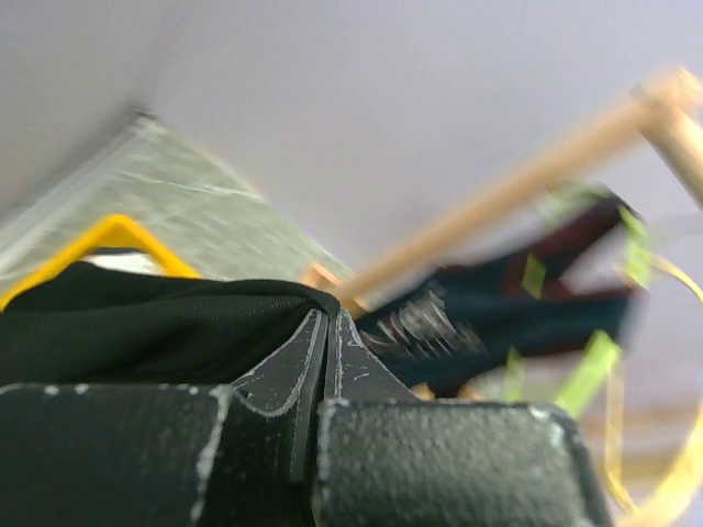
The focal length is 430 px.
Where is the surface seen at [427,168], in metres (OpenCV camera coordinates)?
(0.122, -0.153, 0.673)

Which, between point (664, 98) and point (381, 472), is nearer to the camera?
point (381, 472)

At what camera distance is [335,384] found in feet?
0.27

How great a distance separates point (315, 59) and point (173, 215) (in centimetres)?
31.7

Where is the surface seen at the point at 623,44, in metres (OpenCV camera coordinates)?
(0.323, -0.262, 0.502)

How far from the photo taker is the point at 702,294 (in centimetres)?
69.8

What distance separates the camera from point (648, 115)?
31.7cm

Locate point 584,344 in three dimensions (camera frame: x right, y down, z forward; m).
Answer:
(0.197, 0.066, 0.359)

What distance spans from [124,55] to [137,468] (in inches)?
25.68

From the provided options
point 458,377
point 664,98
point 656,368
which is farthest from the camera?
point 656,368

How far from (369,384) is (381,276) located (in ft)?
1.42

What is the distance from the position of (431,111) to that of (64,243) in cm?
52.6

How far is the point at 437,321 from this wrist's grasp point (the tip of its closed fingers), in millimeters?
353

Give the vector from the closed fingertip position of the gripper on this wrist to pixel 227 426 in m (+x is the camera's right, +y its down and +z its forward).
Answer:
(-0.005, -0.004, -0.112)

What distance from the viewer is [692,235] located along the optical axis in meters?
0.64

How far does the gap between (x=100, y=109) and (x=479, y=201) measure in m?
0.53

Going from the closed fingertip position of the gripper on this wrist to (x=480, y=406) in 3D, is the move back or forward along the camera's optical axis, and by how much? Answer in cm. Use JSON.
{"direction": "back", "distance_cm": 11.6}

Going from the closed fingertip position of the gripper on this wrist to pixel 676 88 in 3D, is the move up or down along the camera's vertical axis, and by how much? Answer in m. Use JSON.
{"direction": "up", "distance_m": 0.145}

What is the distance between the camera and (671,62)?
1.649ft

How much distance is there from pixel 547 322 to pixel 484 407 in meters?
0.40

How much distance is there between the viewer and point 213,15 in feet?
1.96

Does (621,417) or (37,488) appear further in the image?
(621,417)

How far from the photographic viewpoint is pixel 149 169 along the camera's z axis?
2.219ft

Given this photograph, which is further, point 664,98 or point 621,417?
point 621,417

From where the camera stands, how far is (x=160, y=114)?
0.73 m

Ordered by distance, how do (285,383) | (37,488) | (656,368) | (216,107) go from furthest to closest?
1. (656,368)
2. (216,107)
3. (285,383)
4. (37,488)

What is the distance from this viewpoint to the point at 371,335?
1.816ft
